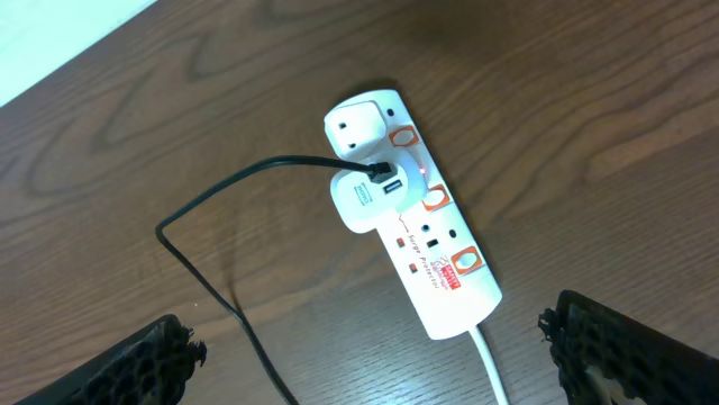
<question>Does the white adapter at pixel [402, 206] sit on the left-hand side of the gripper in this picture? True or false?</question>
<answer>false</answer>
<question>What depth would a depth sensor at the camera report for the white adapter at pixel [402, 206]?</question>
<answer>262 mm</answer>
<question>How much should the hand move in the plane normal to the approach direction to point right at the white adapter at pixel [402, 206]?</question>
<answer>32 mm right; 42 mm down</answer>
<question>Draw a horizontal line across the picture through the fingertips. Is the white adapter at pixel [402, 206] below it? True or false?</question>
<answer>false</answer>
